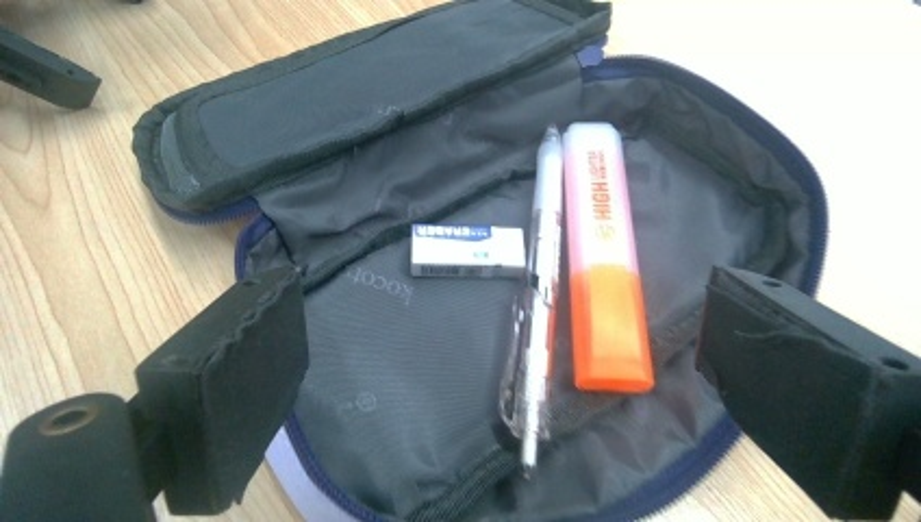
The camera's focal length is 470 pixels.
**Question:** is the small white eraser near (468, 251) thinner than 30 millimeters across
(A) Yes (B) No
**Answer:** A

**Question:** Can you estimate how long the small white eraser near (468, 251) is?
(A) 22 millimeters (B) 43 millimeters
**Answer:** B

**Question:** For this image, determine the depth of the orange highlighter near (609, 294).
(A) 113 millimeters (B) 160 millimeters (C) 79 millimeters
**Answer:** B

